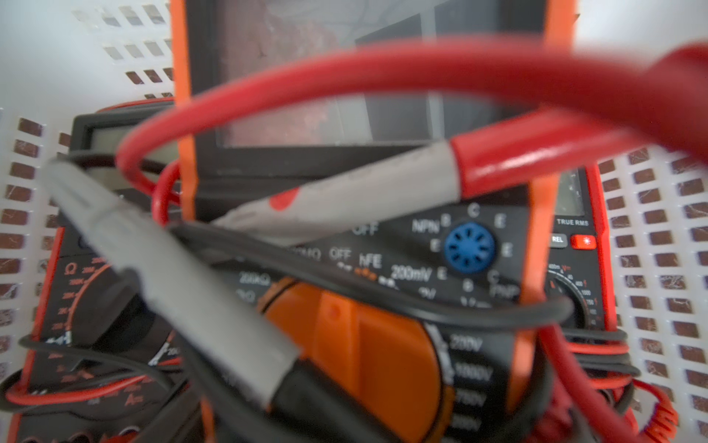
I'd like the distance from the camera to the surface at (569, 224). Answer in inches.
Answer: Roughly 5.2in.
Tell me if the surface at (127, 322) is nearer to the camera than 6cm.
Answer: no
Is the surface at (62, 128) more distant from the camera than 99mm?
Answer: yes
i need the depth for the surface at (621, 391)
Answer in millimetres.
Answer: That's 111mm.
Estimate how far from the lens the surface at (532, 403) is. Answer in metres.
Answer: About 0.046m from the camera.
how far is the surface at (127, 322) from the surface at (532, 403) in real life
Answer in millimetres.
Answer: About 136mm, straight-line.
